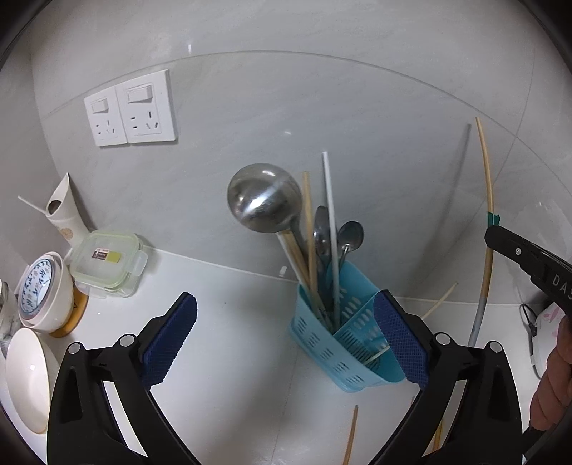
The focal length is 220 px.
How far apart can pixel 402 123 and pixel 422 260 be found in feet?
0.701

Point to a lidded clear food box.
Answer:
(107, 262)

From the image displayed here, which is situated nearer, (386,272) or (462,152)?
(462,152)

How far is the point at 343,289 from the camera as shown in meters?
0.273

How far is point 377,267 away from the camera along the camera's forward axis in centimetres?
31.9

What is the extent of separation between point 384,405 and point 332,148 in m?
0.365

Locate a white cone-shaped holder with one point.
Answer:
[66, 211]

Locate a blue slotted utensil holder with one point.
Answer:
[343, 343]

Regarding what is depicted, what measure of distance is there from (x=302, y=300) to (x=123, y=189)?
33.7 centimetres

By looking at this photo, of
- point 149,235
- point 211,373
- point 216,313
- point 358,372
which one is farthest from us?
point 149,235

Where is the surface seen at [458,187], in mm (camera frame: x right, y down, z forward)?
(203, -55, 191)

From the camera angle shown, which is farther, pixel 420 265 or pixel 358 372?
pixel 420 265

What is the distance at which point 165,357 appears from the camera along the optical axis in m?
0.070

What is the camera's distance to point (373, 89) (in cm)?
15.0

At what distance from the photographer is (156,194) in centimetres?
29.4

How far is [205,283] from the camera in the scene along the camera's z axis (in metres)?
0.372

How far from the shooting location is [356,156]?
202 millimetres

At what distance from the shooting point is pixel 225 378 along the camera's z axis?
0.264m

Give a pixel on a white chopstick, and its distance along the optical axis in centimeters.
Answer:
(332, 228), 23.4 centimeters

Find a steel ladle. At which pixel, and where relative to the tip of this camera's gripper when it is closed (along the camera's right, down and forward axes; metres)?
(264, 201), offset (-0.015, -0.062, 0.044)

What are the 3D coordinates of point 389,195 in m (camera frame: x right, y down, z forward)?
(0.119, -0.045, 0.226)

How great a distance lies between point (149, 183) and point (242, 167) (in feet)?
0.527
